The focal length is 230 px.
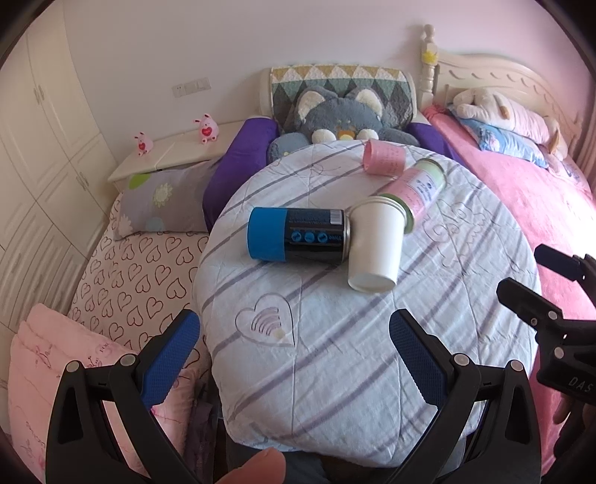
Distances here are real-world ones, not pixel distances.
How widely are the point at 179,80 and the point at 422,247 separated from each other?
1.48 meters

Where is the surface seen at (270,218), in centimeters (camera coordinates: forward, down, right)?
(25.5, -3.0, -2.5)

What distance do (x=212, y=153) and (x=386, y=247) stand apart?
1.04 meters

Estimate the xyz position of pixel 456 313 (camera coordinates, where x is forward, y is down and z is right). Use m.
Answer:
(0.216, 0.083, 0.197)

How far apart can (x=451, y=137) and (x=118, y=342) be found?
1657 millimetres

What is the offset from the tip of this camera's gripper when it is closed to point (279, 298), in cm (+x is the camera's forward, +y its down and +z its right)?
(12.9, 2.7, -1.5)

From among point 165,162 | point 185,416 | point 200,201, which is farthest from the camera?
point 165,162

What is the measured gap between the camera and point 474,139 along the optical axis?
73.4 centimetres

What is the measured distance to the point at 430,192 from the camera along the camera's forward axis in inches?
10.65

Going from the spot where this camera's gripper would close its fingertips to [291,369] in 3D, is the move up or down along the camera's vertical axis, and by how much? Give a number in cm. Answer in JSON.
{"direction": "down", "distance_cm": 9.2}

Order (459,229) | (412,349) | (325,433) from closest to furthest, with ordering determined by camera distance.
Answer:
(412,349)
(325,433)
(459,229)

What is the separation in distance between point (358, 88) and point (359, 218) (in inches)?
35.31

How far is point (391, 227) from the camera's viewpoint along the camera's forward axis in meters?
0.24

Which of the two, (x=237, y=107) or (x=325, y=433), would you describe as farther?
(x=237, y=107)

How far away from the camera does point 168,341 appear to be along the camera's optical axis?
0.257 ft

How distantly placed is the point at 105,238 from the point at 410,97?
180.9 centimetres

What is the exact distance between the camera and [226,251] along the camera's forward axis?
1.014 feet

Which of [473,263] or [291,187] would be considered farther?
[291,187]

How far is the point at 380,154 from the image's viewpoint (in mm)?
345

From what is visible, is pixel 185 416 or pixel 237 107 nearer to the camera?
pixel 185 416

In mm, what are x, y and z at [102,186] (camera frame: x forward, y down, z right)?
(1309, -464, -1511)

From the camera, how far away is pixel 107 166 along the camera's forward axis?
133.2cm

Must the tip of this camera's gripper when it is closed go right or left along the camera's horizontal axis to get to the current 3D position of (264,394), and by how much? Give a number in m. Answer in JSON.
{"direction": "left", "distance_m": 0.028}

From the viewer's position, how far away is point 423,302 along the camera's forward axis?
23.5cm

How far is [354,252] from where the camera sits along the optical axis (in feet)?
0.78

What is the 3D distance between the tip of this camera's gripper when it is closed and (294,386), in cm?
12.6

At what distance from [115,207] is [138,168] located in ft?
0.95
